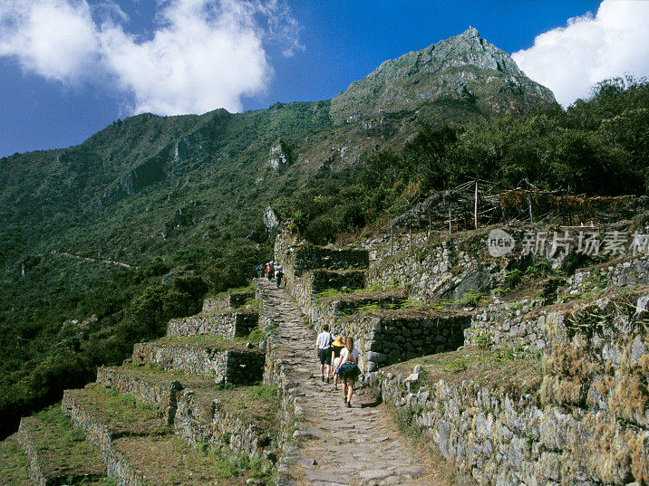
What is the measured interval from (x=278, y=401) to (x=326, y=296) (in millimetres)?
5620

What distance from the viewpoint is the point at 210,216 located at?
72.2 metres

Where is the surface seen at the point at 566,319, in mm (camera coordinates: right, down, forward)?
(2661, 838, 4617)

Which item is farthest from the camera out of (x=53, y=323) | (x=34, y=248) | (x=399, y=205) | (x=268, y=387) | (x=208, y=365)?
(x=34, y=248)

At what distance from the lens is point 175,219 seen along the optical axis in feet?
246

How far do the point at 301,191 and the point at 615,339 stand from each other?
59.5 meters

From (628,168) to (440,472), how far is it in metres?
25.8

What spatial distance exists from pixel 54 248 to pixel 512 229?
85.1 meters

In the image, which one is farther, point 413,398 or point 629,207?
point 629,207

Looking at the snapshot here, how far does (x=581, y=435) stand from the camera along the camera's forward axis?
149 inches

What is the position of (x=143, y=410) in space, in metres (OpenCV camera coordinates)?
(-6.94, 6.43, 16.16)

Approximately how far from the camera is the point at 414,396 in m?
6.87

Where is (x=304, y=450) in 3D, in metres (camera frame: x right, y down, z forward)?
(-0.30, 3.11, 6.30)

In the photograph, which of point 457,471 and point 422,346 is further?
point 422,346

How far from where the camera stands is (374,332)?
31.0 feet

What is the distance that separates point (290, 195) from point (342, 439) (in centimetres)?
5815

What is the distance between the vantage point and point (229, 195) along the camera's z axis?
79.1 m

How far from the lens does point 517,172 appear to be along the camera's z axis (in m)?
24.7

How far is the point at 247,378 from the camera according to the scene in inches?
531

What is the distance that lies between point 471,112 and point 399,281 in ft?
213

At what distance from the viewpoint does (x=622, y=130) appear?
28395mm

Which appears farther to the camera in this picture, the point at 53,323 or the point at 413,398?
the point at 53,323

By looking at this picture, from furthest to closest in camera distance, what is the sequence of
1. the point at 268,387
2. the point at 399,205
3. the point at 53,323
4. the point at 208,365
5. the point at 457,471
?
the point at 53,323
the point at 399,205
the point at 208,365
the point at 268,387
the point at 457,471
